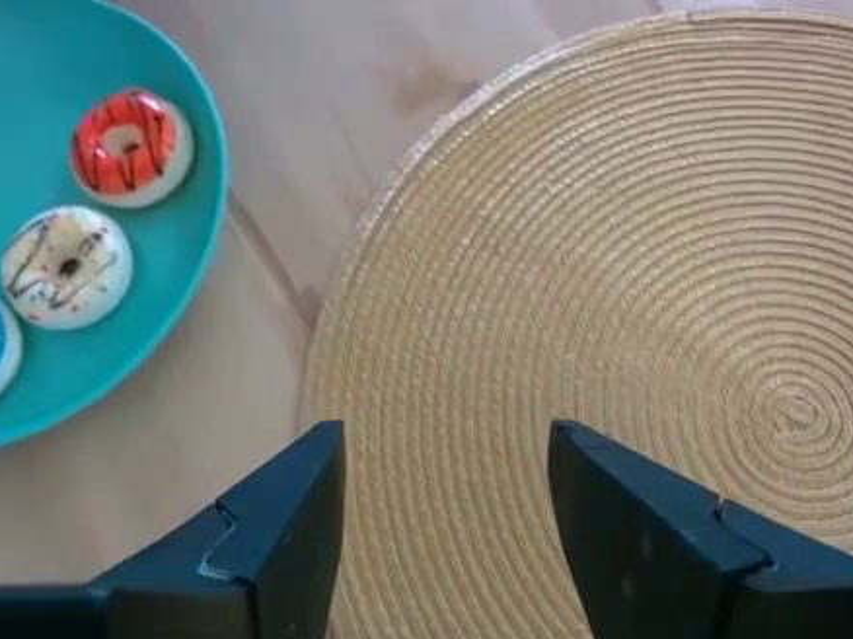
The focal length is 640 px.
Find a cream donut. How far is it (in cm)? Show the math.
Pixel: (67, 263)
Edges: (0, 267), (131, 267)
Span in the image = 131 − 0 = 131 px
Physical span ≈ 4.8 cm
Depth = focal length × physical span / span in the image = 640 × 4.8 / 131 = 23.5 cm
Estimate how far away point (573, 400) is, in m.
0.236
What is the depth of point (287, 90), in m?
0.279
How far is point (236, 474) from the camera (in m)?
0.234
